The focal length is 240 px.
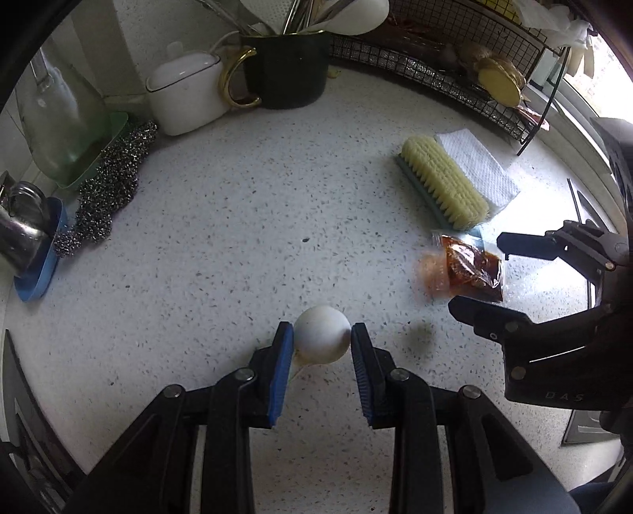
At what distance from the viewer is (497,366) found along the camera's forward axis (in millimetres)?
131

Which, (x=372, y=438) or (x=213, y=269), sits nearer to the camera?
(x=372, y=438)

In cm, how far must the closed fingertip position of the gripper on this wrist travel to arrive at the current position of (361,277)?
4.2

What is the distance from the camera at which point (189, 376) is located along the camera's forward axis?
121mm

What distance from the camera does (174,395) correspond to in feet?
0.19

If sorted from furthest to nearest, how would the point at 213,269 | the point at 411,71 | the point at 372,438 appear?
1. the point at 411,71
2. the point at 213,269
3. the point at 372,438

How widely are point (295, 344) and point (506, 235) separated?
0.555 feet

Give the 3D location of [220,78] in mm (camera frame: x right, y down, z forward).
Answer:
(-84, -159, 148)

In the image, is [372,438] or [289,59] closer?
[372,438]

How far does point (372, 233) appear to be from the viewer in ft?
0.52

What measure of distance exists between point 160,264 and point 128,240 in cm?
4.5

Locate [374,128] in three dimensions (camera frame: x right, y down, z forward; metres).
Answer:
(0.052, -0.129, 0.200)

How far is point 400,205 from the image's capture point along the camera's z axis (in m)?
0.17

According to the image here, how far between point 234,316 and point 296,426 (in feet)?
0.24

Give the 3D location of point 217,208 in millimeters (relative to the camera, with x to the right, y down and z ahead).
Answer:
(-73, -40, 160)

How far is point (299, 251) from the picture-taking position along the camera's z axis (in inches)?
5.99

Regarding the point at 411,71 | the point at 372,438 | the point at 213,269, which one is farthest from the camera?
the point at 411,71

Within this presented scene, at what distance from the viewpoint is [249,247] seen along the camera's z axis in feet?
0.50

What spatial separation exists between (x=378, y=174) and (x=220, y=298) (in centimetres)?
14.6

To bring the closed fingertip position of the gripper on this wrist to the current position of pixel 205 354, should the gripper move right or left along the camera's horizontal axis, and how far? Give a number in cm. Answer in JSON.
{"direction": "left", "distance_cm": 6.8}

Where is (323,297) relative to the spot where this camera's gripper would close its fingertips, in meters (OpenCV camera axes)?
(0.003, -0.015, 0.013)

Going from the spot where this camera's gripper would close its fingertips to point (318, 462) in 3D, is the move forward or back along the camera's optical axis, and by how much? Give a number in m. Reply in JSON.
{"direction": "back", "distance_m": 0.022}

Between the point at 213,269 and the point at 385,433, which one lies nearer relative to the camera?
the point at 385,433

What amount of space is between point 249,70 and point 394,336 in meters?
0.25

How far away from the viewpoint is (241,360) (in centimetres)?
12.7

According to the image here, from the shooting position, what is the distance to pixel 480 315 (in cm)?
11.1

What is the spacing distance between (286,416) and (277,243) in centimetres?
10.6
